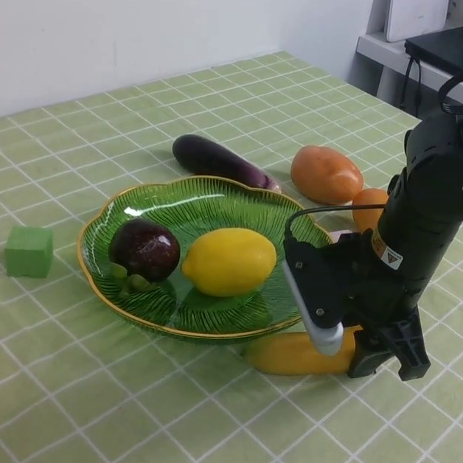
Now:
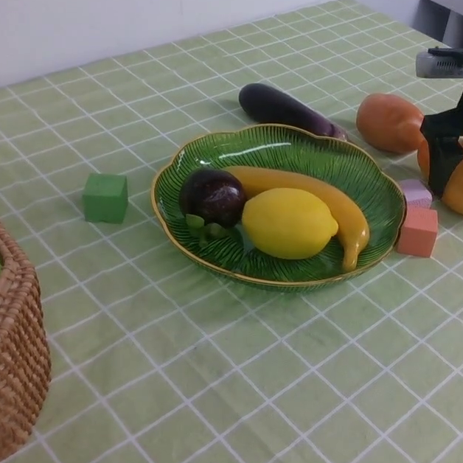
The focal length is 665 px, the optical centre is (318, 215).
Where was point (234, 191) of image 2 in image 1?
[164, 243]
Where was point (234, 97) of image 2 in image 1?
[168, 148]
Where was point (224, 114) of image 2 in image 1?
[157, 165]
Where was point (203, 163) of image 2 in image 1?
[133, 214]
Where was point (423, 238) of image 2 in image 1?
hidden
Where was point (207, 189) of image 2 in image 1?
[136, 241]
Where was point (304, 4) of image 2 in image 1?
[240, 56]
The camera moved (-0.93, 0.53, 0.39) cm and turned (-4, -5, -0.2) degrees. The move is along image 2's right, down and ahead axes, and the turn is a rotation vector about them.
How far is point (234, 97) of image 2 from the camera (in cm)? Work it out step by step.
Same point in image 1: (168, 148)
Lens distortion: small
With the camera's turn undone = (168, 148) rotated by (4, 5, 0.2) degrees = (227, 102)
Parallax in x = 227 − 234 = -7 px, too small to triangulate
Estimated depth ≈ 84.3 cm
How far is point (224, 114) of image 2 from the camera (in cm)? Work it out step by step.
Same point in image 1: (157, 165)
Lens distortion: small
With the camera's turn undone = (157, 165) rotated by (4, 5, 0.2) degrees = (217, 119)
Parallax in x = 217 − 224 = -7 px, too small to triangulate
Estimated depth ≈ 80.7 cm
